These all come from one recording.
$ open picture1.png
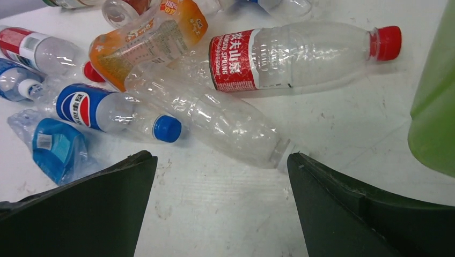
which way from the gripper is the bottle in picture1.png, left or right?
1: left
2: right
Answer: 2: right
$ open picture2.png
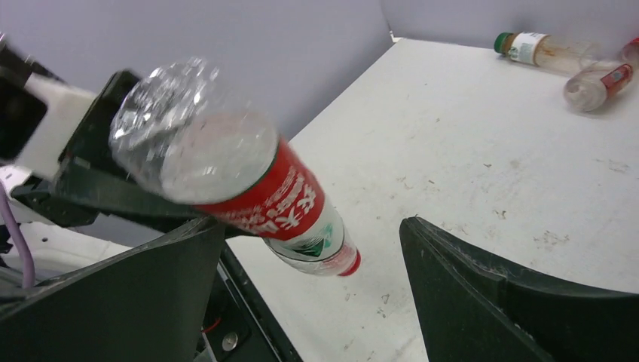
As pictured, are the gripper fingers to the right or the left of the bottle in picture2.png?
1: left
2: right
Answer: 2: right
